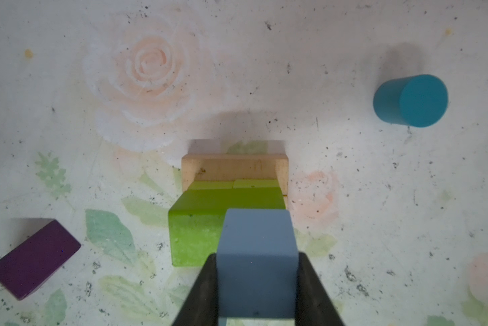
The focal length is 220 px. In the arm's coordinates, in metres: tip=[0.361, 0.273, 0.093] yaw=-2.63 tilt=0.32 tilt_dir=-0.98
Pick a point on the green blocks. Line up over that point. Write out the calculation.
Green blocks: at (196, 230)
Where the gripper would land: (254, 267)
Offset right in the image ≈ -0.030 m
Offset up in the image ≈ 0.003 m
Image right, in the arm's axes = (cos(yaw), sin(yaw)) = (cos(-2.63), sin(-2.63)) = (-0.872, -0.490)
Image up, in the arm's axes = (-sin(yaw), cos(yaw)) = (0.490, -0.872)
Move = offset right · image right + offset up · image up = -0.030 · (-0.872, -0.490) + 0.003 · (0.490, -0.872) = (0.028, 0.012) m
Target = tip + move = (0.361, 0.273) + (0.028, 0.012) = (0.389, 0.285) m
Distance to move = √(0.028² + 0.012²) = 0.030 m
Lined up before moving (within 0.02 m)? 0.030 ≥ 0.02, so no
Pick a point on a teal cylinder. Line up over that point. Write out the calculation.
Teal cylinder: at (411, 101)
Where the gripper would land: (254, 267)
Offset right in the image ≈ 0.094 m
Offset up in the image ≈ 0.063 m
Image right, in the arm's axes = (cos(yaw), sin(yaw)) = (cos(-2.63), sin(-2.63)) = (-0.872, -0.490)
Image up, in the arm's axes = (-sin(yaw), cos(yaw)) = (0.490, -0.872)
Move = offset right · image right + offset up · image up = 0.094 · (-0.872, -0.490) + 0.063 · (0.490, -0.872) = (-0.051, -0.101) m
Target = tip + move = (0.361, 0.273) + (-0.051, -0.101) = (0.310, 0.172) m
Distance to move = √((-0.051)² + (-0.101)²) = 0.113 m
Lined up before moving (within 0.02 m)? 0.113 ≥ 0.02, so no
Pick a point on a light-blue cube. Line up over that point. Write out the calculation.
Light-blue cube: at (257, 238)
Where the gripper would land: (254, 267)
Offset right in the image ≈ 0.002 m
Offset up in the image ≈ 0.013 m
Image right, in the arm's axes = (cos(yaw), sin(yaw)) = (cos(-2.63), sin(-2.63)) = (-0.872, -0.490)
Image up, in the arm's axes = (-sin(yaw), cos(yaw)) = (0.490, -0.872)
Move = offset right · image right + offset up · image up = 0.002 · (-0.872, -0.490) + 0.013 · (0.490, -0.872) = (0.005, -0.012) m
Target = tip + move = (0.361, 0.273) + (0.005, -0.012) = (0.366, 0.261) m
Distance to move = √(0.005² + (-0.012)²) = 0.013 m
Lined up before moving (within 0.02 m)? 0.013 < 0.02, so yes
